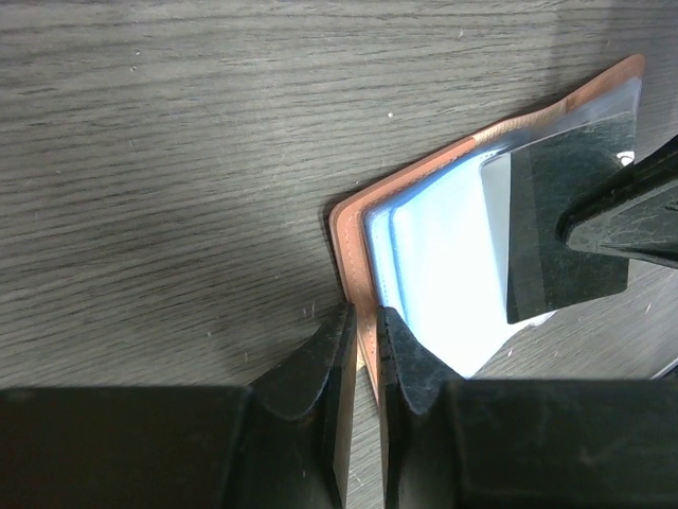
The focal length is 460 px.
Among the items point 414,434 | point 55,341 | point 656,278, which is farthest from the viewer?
point 656,278

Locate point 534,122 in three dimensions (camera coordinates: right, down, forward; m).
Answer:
(0.071, -0.048, 0.161)

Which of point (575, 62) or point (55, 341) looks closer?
point (55, 341)

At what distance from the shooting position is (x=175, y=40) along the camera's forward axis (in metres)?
0.096

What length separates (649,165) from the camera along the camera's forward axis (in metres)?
0.154

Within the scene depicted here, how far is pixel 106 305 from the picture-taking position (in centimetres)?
11.0

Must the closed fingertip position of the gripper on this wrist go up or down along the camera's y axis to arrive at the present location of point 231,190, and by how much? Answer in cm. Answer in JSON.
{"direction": "up", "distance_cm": 3.4}

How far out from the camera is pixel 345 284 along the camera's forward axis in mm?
144

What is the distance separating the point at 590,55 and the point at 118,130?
16.5 centimetres

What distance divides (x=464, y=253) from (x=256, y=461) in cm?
13.3

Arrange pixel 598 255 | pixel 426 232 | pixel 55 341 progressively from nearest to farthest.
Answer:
pixel 55 341
pixel 426 232
pixel 598 255

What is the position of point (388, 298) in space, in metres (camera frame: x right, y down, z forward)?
(0.016, 0.014, 0.150)

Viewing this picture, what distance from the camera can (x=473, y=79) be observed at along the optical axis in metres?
0.141

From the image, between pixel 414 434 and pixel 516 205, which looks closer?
pixel 414 434

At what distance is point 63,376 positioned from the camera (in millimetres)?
111

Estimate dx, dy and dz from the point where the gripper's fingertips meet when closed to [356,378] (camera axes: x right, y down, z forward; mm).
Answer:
(-2, 26, 18)

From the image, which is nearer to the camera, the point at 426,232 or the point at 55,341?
the point at 55,341

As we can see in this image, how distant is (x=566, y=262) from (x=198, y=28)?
0.155 meters

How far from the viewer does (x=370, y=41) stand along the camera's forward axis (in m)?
0.118

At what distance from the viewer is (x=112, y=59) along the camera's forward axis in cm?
9.1

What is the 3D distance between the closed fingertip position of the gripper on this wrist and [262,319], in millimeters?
34

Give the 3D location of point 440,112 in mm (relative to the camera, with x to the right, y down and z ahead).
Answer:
(31, -44, 139)

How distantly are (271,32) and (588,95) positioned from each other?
0.132m

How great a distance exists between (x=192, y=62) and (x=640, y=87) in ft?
0.624

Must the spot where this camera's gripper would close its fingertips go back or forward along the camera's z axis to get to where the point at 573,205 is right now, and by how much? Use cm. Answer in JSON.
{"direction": "forward", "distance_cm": 1.9}

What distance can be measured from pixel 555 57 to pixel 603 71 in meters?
0.033

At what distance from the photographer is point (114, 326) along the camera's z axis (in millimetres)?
113
